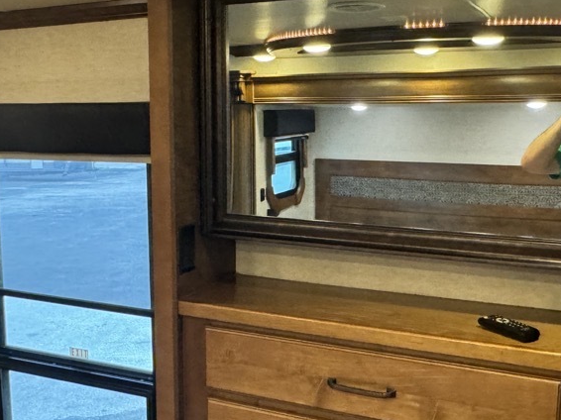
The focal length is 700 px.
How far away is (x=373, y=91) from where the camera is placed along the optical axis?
1672 mm

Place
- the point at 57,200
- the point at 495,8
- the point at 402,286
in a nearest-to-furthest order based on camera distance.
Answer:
the point at 495,8, the point at 402,286, the point at 57,200

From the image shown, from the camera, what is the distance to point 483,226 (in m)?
1.58

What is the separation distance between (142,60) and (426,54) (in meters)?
0.85

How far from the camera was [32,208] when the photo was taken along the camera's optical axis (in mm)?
2308

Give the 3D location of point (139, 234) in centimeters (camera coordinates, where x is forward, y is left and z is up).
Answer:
(215, 44, -8)

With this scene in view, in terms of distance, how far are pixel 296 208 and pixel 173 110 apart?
0.39 metres

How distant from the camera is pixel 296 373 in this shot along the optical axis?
5.37 feet

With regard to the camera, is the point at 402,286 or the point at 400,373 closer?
the point at 400,373

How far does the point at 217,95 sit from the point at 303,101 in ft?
0.72

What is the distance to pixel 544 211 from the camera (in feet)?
5.02

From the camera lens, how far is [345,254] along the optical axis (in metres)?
1.89

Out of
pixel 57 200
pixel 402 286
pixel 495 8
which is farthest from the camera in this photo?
pixel 57 200

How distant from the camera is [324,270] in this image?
1.92 meters

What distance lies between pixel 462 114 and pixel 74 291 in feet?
4.38

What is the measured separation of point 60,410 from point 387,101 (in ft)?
5.13

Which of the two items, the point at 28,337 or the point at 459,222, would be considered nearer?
the point at 459,222

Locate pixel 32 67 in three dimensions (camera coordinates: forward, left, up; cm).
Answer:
(220, 79, 45)

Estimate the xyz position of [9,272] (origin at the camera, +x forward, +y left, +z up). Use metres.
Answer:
(2.34, 0.92, -0.21)

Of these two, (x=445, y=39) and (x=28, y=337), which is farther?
(x=28, y=337)

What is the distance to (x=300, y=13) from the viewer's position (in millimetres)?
1695

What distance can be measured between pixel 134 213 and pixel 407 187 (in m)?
0.90

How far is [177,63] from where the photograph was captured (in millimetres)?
1694
